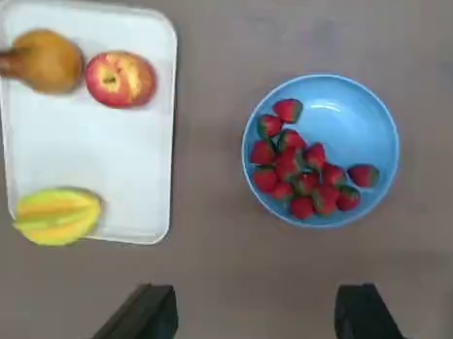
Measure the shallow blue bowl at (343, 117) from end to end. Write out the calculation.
Physical size: about 19.7 cm
Edges: (242, 157), (398, 144)
Apparent size = sqrt((398 - 242)^2 + (157 - 144)^2) = 157 px
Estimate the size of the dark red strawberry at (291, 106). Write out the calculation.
Physical size: about 3.1 cm
Edges: (280, 118), (298, 100)
Apparent size = sqrt((298 - 280)^2 + (118 - 100)^2) = 25 px
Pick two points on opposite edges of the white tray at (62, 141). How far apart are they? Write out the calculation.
Physical size: about 22.6 cm
Edges: (2, 116), (173, 121)
Apparent size = sqrt((173 - 2)^2 + (121 - 116)^2) = 171 px
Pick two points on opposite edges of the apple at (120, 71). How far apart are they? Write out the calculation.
Physical size: about 6.3 cm
Edges: (120, 51), (120, 107)
Apparent size = 107 - 51 = 56 px
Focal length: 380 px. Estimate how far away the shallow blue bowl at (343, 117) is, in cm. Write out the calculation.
Depth = focal length * physical size / apparent size = 380 * 19.7 / 157 = 47.7 cm
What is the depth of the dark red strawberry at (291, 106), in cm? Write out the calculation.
Depth = focal length * physical size / apparent size = 380 * 3.1 / 25 = 47.1 cm
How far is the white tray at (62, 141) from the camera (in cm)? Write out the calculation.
Depth = focal length * physical size / apparent size = 380 * 22.6 / 171 = 50.2 cm
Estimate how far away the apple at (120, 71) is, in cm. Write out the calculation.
Depth = focal length * physical size / apparent size = 380 * 6.3 / 56 = 42.8 cm
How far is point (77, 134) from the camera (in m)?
0.49
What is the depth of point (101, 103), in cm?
44.7
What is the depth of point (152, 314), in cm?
11.1
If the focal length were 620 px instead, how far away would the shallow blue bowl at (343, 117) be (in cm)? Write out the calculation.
Depth = focal length * physical size / apparent size = 620 * 19.7 / 157 = 77.8 cm
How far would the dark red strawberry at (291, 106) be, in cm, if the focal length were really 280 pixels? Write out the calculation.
Depth = focal length * physical size / apparent size = 280 * 3.1 / 25 = 34.7 cm
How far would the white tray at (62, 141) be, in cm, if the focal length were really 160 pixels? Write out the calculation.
Depth = focal length * physical size / apparent size = 160 * 22.6 / 171 = 21.1 cm
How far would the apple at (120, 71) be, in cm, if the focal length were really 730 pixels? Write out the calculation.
Depth = focal length * physical size / apparent size = 730 * 6.3 / 56 = 82.1 cm
